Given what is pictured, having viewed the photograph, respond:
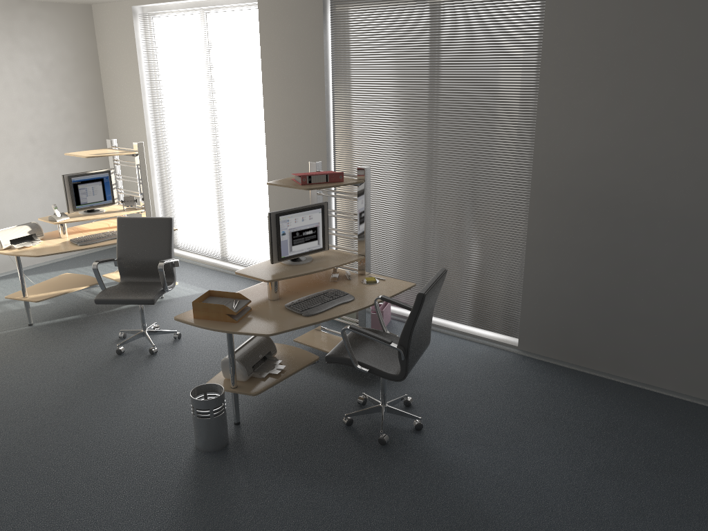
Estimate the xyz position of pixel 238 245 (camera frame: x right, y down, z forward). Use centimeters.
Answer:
(-132, -23, 697)

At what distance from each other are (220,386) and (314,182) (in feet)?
5.07

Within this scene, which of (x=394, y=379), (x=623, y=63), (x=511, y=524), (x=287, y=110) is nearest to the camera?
(x=511, y=524)

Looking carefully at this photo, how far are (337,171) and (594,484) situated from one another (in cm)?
352

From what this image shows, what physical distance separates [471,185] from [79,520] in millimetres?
3614

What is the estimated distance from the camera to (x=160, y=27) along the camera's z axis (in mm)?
6994

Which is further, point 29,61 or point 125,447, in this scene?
point 29,61

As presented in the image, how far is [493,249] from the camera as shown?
5.05 metres

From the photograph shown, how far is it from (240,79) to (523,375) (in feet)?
13.2

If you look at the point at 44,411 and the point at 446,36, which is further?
the point at 446,36

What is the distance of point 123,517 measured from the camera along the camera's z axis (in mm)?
3278

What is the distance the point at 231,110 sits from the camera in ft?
21.8

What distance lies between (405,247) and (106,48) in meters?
4.61

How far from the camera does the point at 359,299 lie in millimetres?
4259

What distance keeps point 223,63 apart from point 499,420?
465cm

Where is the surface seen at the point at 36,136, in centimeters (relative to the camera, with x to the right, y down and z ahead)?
(-369, -150, 713)

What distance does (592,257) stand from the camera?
14.8 ft

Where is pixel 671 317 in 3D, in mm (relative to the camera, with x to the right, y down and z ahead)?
(2217, 359, 4278)

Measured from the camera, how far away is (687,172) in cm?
399

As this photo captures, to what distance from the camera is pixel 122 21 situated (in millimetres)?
7091

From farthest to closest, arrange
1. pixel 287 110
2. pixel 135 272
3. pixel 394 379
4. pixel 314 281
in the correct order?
pixel 287 110 > pixel 135 272 > pixel 314 281 > pixel 394 379

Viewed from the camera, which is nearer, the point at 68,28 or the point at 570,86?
the point at 570,86

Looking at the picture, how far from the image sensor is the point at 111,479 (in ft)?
11.7
